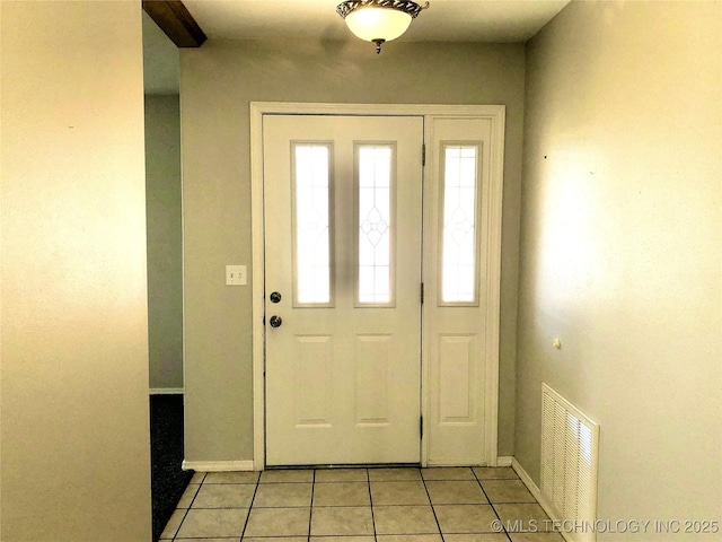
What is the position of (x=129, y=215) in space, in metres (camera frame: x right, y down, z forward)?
(-0.66, -0.16, 1.49)

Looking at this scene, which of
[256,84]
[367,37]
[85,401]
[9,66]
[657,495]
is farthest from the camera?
[256,84]

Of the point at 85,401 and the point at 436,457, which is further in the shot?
the point at 436,457

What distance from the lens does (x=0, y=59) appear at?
3.13 ft

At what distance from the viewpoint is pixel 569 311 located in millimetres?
2365

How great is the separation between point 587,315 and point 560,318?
269 mm

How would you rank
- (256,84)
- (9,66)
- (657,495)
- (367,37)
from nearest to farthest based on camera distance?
1. (9,66)
2. (657,495)
3. (367,37)
4. (256,84)

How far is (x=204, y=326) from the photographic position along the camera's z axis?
9.71ft

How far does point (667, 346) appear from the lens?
1.64 metres

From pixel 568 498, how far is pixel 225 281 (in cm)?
203

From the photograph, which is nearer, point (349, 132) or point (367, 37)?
point (367, 37)

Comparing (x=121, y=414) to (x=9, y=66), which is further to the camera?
(x=121, y=414)

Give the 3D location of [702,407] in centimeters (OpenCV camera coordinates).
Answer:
(96, 38, 148)

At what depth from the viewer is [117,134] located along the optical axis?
142 centimetres

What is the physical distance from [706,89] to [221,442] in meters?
2.78

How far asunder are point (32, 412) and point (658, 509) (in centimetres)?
180

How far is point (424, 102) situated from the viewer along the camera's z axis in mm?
2928

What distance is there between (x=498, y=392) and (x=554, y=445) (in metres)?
0.59

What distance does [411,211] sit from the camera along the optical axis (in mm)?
2949

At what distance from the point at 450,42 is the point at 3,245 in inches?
101

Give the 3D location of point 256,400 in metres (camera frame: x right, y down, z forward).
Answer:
(-0.59, 0.74, 3.00)

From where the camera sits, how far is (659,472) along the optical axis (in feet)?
5.54

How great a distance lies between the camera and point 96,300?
1292 mm
